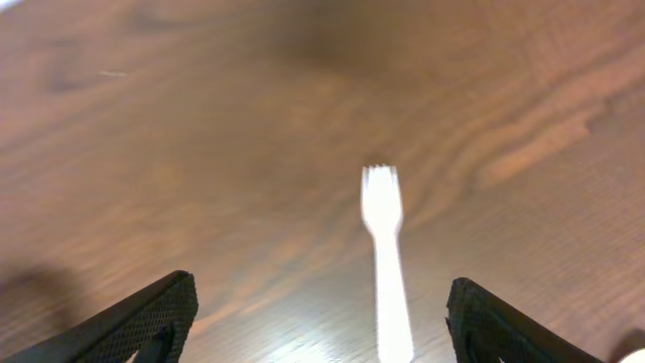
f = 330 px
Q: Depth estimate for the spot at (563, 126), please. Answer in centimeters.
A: 25.1
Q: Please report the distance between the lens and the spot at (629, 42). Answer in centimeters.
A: 24.8
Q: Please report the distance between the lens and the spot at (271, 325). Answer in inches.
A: 10.5
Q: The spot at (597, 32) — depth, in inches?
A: 9.9
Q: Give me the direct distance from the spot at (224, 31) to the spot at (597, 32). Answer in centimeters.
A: 29.4
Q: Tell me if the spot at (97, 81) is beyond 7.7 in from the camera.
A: yes
